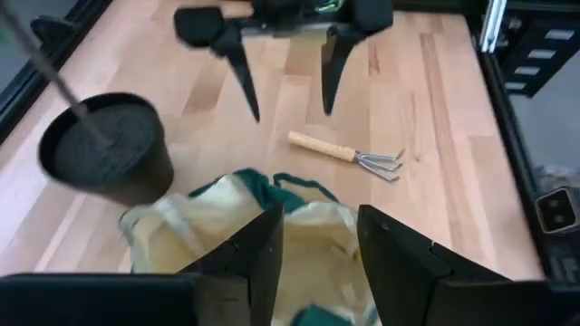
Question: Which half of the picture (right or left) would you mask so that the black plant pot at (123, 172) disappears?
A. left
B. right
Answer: A

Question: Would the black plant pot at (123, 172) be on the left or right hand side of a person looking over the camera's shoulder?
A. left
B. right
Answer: A

